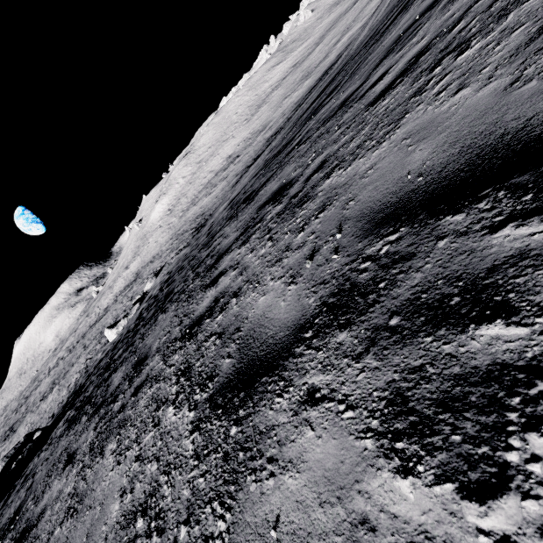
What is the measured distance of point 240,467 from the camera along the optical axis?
1402 mm

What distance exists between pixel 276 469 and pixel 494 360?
3.13ft

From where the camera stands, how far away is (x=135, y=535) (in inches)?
69.2

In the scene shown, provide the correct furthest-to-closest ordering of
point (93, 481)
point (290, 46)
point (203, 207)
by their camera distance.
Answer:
point (290, 46) > point (203, 207) > point (93, 481)

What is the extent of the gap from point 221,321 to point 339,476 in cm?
225

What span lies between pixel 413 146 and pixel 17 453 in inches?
880

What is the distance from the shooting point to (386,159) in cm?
236

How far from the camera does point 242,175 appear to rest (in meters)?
29.1

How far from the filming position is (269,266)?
2979 mm

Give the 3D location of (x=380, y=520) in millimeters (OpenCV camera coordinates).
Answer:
(315, 722, 811)

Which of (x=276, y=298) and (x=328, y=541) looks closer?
(x=328, y=541)

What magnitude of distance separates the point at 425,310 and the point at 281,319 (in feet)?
3.51

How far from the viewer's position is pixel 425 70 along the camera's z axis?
2.99 meters

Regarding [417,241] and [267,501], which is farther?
[417,241]

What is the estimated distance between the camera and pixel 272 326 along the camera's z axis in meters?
2.07

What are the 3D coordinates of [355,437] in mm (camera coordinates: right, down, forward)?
(308, 608, 1027)

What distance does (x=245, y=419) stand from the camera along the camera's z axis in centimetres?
162

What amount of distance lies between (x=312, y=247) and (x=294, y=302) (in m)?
0.58

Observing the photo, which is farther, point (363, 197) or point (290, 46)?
point (290, 46)

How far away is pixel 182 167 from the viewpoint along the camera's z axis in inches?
2961

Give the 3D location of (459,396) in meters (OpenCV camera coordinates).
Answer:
(0.57, 0.38, 0.85)

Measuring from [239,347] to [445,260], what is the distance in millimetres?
1615

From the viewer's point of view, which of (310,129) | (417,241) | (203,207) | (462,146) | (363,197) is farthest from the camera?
(203,207)
